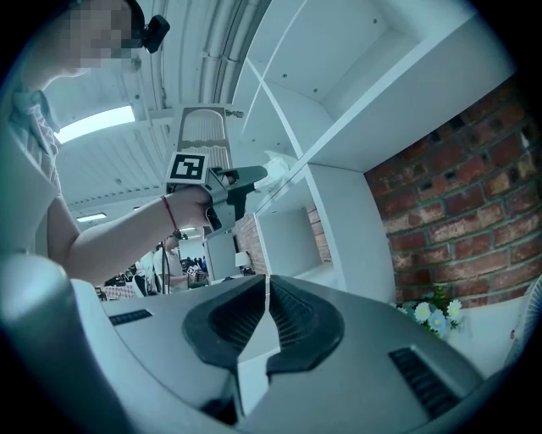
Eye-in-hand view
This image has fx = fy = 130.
point column 224, row 98 camera distance: 0.947 metres
point column 373, row 232 depth estimate: 0.238 metres
point column 224, row 98 / the pack @ column 280, row 167 distance: 1.292 metres
the pack @ column 280, row 167 range from camera: 0.277 metres
point column 246, row 186 depth estimate: 0.281 metres
sensor-to-point column 343, row 170 distance: 0.250 metres
range to point column 295, row 116: 0.243 metres
